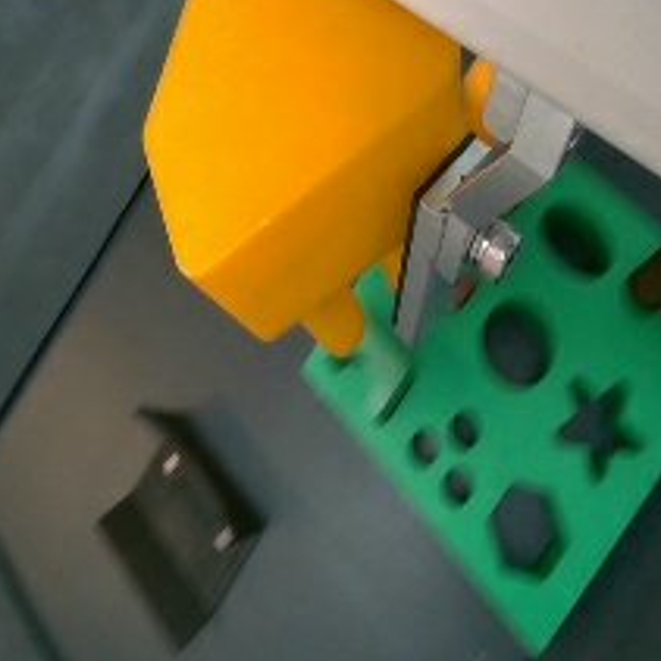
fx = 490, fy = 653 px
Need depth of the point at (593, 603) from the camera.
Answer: Somewhere near 37.0 centimetres.
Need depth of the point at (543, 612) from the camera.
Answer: Somewhere near 34.8 centimetres.
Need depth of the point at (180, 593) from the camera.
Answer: Somewhere near 43.9 centimetres.
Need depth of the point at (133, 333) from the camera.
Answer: Somewhere near 50.4 centimetres.
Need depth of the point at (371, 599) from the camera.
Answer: Somewhere near 42.0 centimetres.
